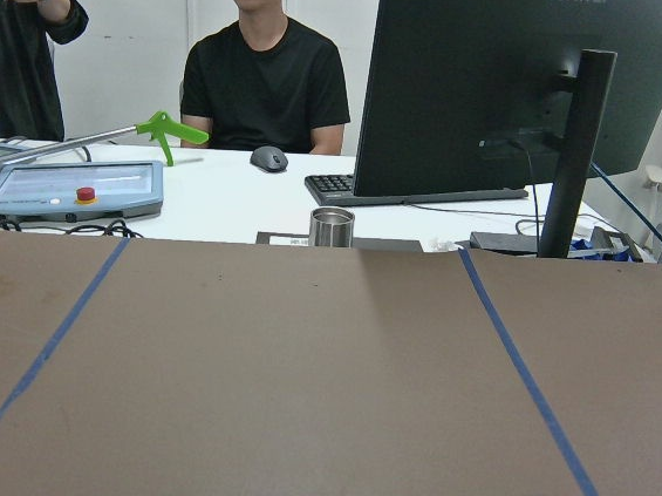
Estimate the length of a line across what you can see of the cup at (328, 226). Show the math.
Physical size ~ 5.1 cm
Edges: (310, 226), (351, 228)
Apparent size = sqrt((351 - 310)**2 + (228 - 226)**2) = 41 px
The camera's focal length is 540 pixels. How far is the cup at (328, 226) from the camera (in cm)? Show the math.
Distance = focal length * physical size / apparent size = 540 * 5.1 / 41 = 67.2 cm
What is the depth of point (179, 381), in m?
0.422
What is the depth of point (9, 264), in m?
0.570
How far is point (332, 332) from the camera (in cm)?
49.2
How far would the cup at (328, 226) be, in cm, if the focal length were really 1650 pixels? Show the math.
Distance = focal length * physical size / apparent size = 1650 * 5.1 / 41 = 205.2 cm
